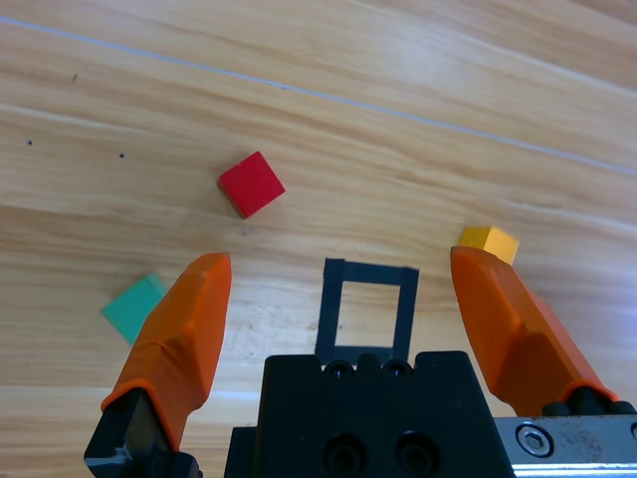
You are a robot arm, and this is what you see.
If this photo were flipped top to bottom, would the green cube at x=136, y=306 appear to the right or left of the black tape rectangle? Left
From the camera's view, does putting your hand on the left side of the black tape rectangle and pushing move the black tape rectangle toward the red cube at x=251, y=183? No
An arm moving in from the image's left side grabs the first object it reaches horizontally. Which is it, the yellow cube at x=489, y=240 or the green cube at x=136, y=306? The green cube
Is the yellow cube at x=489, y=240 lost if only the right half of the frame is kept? No
